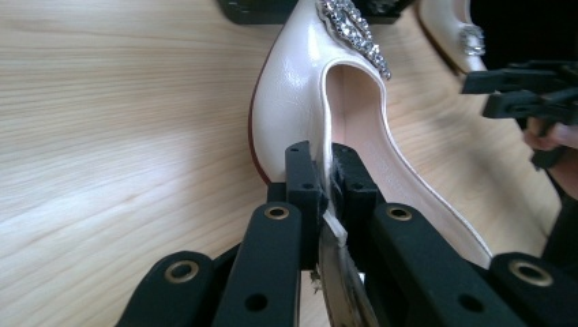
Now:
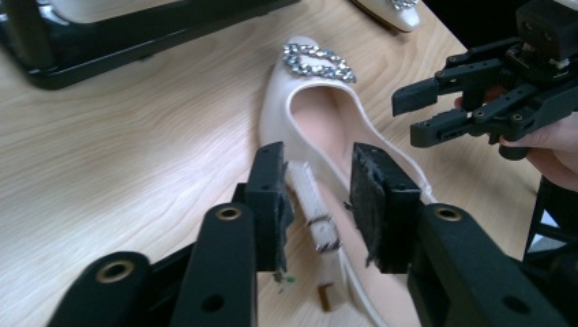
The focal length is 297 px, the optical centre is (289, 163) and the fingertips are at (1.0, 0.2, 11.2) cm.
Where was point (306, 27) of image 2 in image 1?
[394, 45]
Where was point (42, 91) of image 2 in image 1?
[229, 22]
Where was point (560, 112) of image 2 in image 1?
out of view
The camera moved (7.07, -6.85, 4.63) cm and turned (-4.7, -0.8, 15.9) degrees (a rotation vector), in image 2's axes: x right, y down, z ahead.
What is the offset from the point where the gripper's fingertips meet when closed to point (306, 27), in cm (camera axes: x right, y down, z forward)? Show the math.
Same point in image 1: (394, 45)
Lens distortion: small
Without the rotation = (394, 45) rotated by (4.7, 0.8, -15.9) degrees = (362, -11)
Disparity in x = 362 − 306 = 56 px
Pixels from centre = 362 − 289 = 73 px
Depth = (focal length × move right − pixels from centre × move ahead) / disparity = (297 × 7.07 − 73 × 4.63) / 56 = (2099.79 − 337.99) / 56 = 1761.8 / 56 = 31.5 cm
Right of the camera = (x − centre x) × depth / focal length = (306 − 289) × 31.5 / 297 = 1.8 cm
Down from the camera = (y − centre y) × depth / focal length = (27 − 163) × 31.5 / 297 = -14.4 cm
From the fingertips = (right, down, depth) − fingertips = (1.8, -14.4, 31.5) − (1.0, 0.2, 11.2) = (0.8, -14.6, 20.3) cm
If I closed now, would that point be between the fingertips? no
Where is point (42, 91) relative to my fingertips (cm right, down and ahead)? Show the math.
Same point in image 1: (229, 22)
Lens distortion: small
Without the rotation = (229, 22) rotated by (4.7, 0.8, -15.9) degrees = (190, 14)
Disparity in x = 190 − 42 = 148 px
Pixels from centre = 190 − 289 = -99 px
Depth = (focal length × move right − pixels from centre × move ahead) / disparity = (297 × 7.07 − (-99) × 4.63) / 148 = (2099.79 − (-458.37)) / 148 = 2558.16 / 148 = 17.3 cm
Right of the camera = (x − centre x) × depth / focal length = (42 − 289) × 17.3 / 297 = -14.4 cm
Down from the camera = (y − centre y) × depth / focal length = (91 − 163) × 17.3 / 297 = -4.2 cm
From the fingertips = (right, down, depth) − fingertips = (-14.4, -4.2, 17.3) − (1.0, 0.2, 11.2) = (-15.4, -4.4, 6.1) cm
If I closed now, would that point be between the fingertips? no
